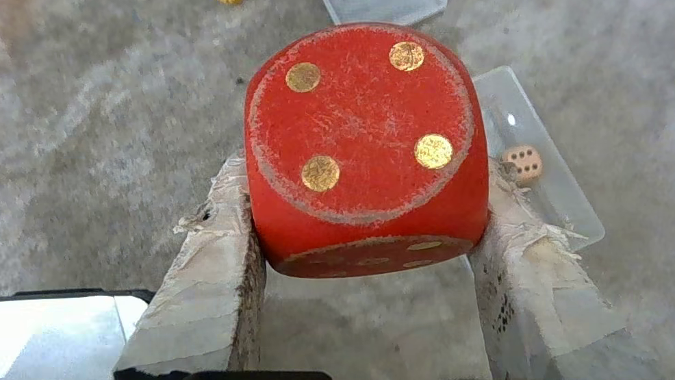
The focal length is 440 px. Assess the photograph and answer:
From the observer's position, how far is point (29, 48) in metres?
0.768

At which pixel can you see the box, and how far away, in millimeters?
(563, 204), 609 millimeters

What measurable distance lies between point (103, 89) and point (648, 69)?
88.2cm

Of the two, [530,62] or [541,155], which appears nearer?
[541,155]

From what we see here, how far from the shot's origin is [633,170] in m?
0.645

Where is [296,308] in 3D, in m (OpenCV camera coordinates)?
(-0.062, 0.172, 0.637)

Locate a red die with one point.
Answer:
(366, 149)

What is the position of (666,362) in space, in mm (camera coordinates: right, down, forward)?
(437, 229, 588)

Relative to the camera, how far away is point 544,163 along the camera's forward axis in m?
0.611

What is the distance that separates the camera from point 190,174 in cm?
69.4

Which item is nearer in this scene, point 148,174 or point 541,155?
point 541,155

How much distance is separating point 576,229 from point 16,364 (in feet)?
2.177

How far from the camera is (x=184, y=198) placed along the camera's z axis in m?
0.686

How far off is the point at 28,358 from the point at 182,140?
1.277ft

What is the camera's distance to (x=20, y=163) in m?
0.720

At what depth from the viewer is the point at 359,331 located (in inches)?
24.55

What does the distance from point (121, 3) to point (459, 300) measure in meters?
0.761

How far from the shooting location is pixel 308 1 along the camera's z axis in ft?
2.447

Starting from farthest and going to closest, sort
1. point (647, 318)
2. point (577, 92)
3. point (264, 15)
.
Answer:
point (264, 15) > point (577, 92) > point (647, 318)
